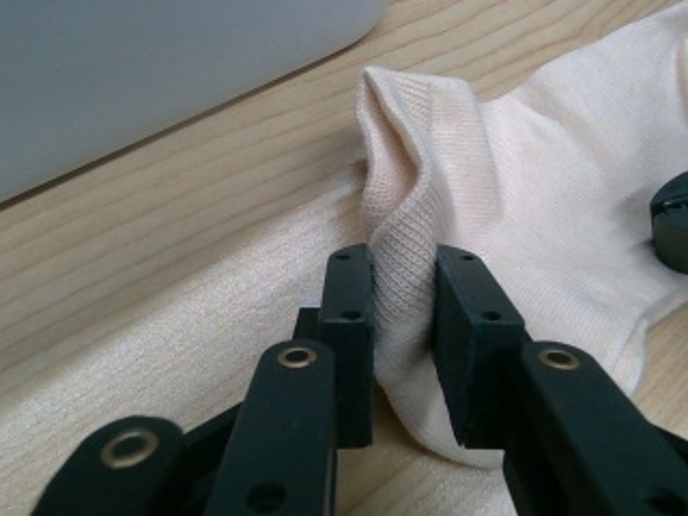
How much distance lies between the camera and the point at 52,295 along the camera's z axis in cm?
10.7

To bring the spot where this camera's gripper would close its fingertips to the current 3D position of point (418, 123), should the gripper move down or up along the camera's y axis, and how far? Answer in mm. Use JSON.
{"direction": "up", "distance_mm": 31}

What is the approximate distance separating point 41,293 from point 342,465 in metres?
0.077

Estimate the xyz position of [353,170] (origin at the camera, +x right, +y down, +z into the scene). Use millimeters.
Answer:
(3, -25, 134)

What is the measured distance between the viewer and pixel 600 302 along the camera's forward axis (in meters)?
0.101

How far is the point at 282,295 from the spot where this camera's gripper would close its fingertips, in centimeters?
2.8

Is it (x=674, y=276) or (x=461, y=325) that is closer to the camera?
(x=461, y=325)

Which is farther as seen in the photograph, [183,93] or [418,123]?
[183,93]

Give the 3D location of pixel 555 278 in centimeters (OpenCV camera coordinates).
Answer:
(4.8, 0.5, 10.4)

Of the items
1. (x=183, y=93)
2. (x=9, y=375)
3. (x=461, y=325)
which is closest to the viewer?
(x=461, y=325)

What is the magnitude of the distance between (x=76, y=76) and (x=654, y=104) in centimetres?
16.0

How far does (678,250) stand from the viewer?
0.118m

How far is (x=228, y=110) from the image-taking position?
138mm

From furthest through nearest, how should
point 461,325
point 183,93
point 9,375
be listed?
1. point 183,93
2. point 9,375
3. point 461,325

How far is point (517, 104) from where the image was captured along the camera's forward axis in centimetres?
13.7

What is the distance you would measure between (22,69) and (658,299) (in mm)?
154

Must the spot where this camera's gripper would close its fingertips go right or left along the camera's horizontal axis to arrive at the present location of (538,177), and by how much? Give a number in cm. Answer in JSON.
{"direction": "right", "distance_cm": 4.0}

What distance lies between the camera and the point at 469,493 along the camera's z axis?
0.097 metres

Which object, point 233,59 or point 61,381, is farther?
point 233,59

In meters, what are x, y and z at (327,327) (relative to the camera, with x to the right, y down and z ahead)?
(-0.002, 0.011, 0.071)

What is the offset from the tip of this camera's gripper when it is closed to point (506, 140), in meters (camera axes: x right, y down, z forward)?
(0.033, -0.035, 0.017)

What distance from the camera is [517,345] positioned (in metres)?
0.069

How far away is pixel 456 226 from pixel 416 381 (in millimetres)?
37

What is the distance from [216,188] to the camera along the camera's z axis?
12.5cm

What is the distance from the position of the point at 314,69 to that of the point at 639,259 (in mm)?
110

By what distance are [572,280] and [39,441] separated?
0.382 ft

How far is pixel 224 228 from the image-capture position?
0.394 ft
